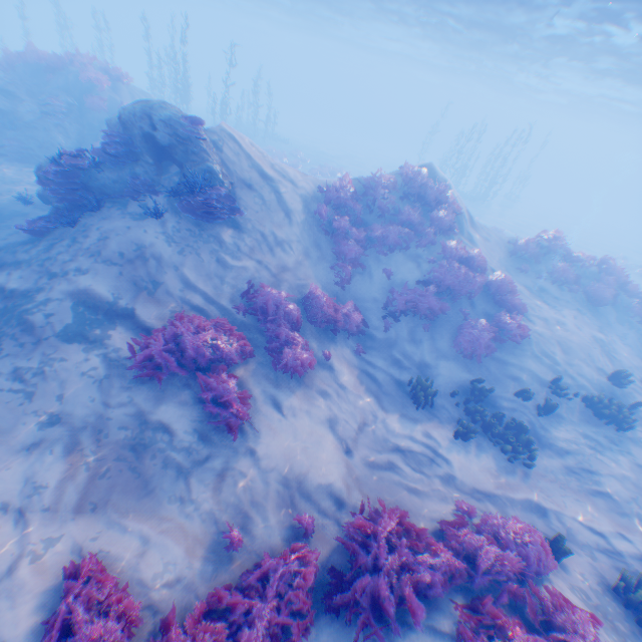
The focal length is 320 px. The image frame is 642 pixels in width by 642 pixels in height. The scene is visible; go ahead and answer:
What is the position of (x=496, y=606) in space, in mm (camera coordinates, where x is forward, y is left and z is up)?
(5211, -2842, -4633)

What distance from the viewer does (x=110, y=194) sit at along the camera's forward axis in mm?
9531

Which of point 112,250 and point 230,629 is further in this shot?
point 112,250

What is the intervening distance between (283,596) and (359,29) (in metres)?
50.0

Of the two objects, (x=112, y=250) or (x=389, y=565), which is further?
(x=112, y=250)

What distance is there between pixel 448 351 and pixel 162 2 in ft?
317

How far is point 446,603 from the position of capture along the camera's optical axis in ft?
17.6

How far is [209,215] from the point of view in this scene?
9.40 metres

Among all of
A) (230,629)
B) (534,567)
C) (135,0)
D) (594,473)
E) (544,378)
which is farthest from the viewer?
(135,0)

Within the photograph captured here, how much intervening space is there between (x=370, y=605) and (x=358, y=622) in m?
0.35

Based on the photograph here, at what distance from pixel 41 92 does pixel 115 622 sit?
24.3 meters

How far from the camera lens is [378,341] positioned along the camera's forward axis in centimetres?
1164

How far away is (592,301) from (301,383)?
15.5 meters

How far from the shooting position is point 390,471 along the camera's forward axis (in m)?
7.99

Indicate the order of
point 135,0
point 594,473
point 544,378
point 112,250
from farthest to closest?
point 135,0 > point 544,378 > point 594,473 > point 112,250

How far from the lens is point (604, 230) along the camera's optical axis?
44969mm

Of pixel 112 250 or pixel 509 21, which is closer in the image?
pixel 112 250

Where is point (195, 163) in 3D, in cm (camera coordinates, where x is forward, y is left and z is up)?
(985, 386, 485)

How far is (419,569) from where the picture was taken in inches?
211

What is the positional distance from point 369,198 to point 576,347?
10179 mm

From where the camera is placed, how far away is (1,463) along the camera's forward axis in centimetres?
561

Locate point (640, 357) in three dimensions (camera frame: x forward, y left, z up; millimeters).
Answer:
(14914, -14844, -1701)

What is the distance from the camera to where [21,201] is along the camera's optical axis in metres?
11.9
